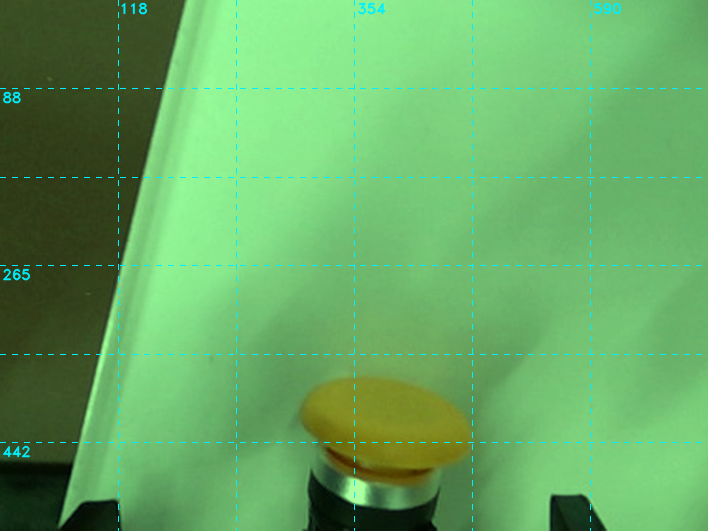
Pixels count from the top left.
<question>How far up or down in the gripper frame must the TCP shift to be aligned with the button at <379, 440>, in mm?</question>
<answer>Up 16 mm.</answer>
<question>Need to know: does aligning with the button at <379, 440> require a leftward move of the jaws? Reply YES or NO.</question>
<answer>NO.</answer>
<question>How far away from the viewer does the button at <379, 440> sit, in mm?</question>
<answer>Approx. 163 mm.</answer>
